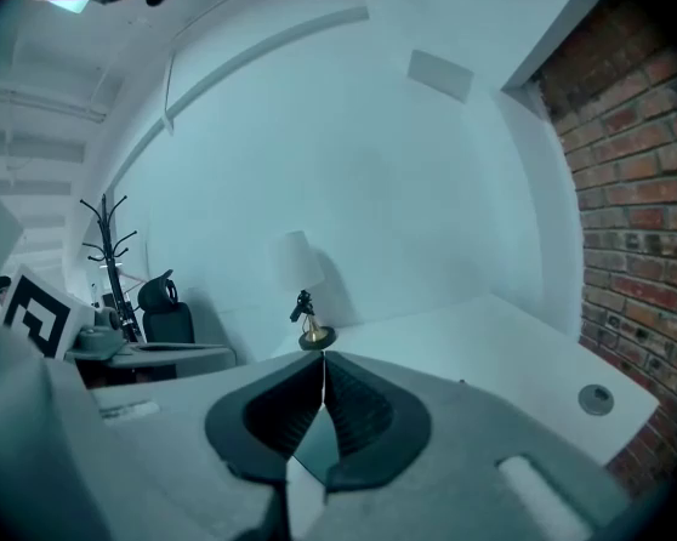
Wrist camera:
I want to know how far the spot at pixel <180, 144> is from the camera. Answer: 71.3 cm.
how far the spot at pixel <323, 300> from the spot at pixel <426, 204> Answer: 51.2 cm.
Distance from camera to the spot at pixel <323, 300>: does it exceed 40 cm? Answer yes or no. Answer: Yes.
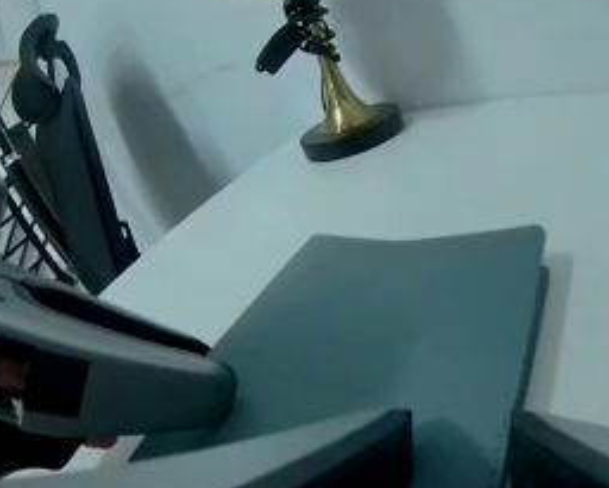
I want to know how far the spot at pixel <391, 91> is from the camera. Answer: 47.0 cm.
how far the spot at pixel <441, 32> from the spot at pixel <184, 279> Answer: 38.6 cm.
Distance from camera to the spot at pixel <562, 65>: does it exceed 17 cm? Answer yes or no. Answer: Yes.
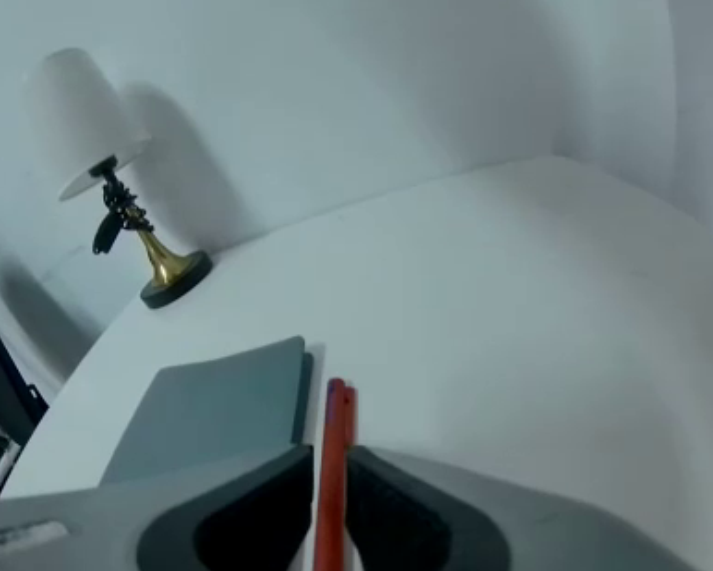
I want to know how far the notebook near <209, 409> is from the camera. Answer: 16.4 cm.
how far the spot at pixel <89, 239> from the notebook near <209, 409> Answer: 58.2 cm.
Distance from camera to the spot at pixel <475, 281>: does it exceed 50 cm? Answer yes or no. Answer: No.
